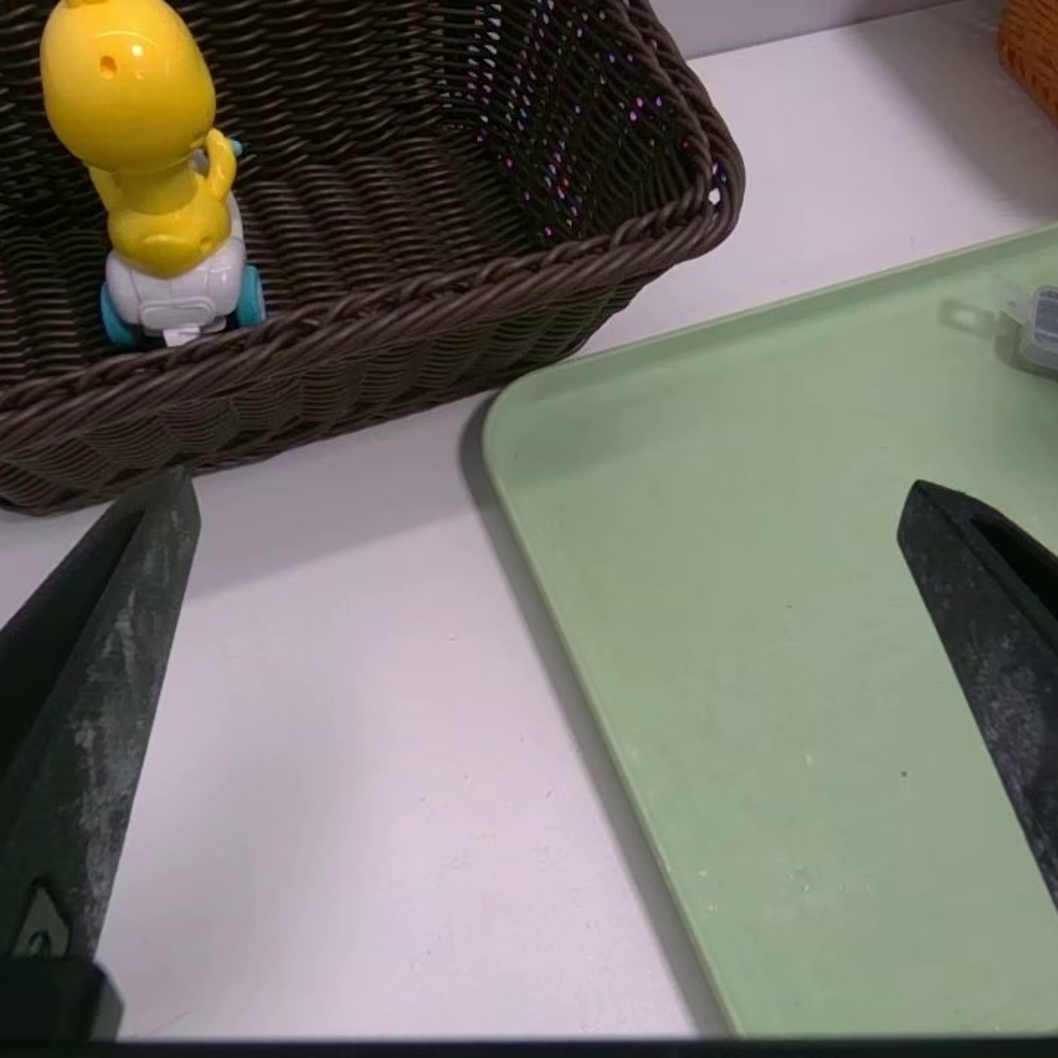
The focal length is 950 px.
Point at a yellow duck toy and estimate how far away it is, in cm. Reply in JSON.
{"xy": [125, 68], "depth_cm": 27.5}
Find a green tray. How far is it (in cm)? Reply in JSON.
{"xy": [706, 457], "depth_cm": 35.6}
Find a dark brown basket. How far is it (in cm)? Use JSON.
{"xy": [491, 166], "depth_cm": 41.4}
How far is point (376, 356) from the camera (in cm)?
29.9
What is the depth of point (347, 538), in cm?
34.2
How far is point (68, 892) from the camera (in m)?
0.080
